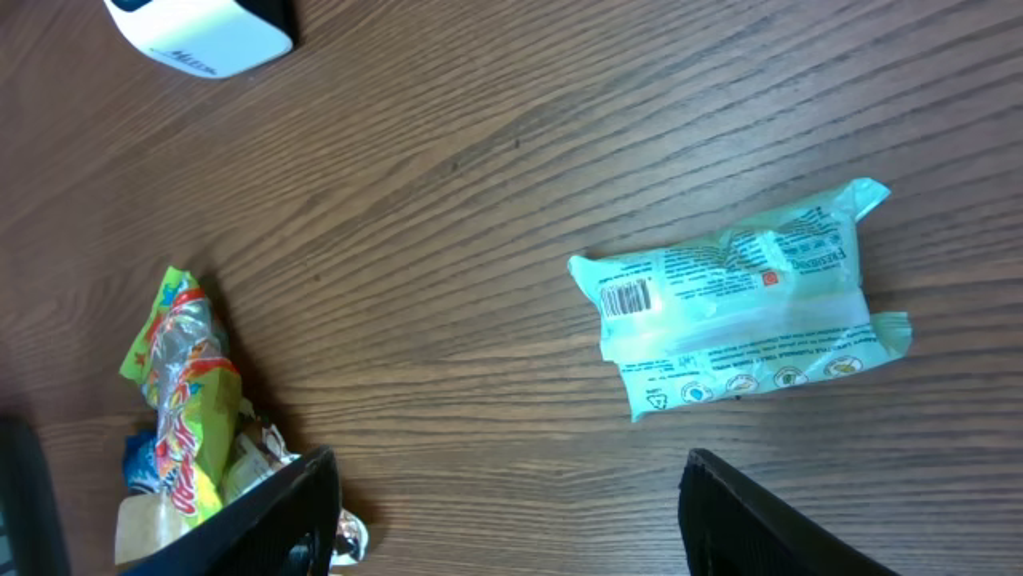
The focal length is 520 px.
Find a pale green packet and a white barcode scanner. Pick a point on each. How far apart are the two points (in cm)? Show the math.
Pale green packet: pixel (737, 319), depth: about 20.6 cm
White barcode scanner: pixel (211, 37), depth: about 29.9 cm
Gap across the image: about 30.8 cm
Depth gap = 29.9 - 20.6 = 9.3 cm
Straight-line distance = sqrt(gap across the image^2 + depth gap^2) = sqrt(30.8^2 + 9.3^2) = 32.2 cm
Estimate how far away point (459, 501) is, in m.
0.319
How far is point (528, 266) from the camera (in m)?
0.277
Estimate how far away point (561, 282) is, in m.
0.270
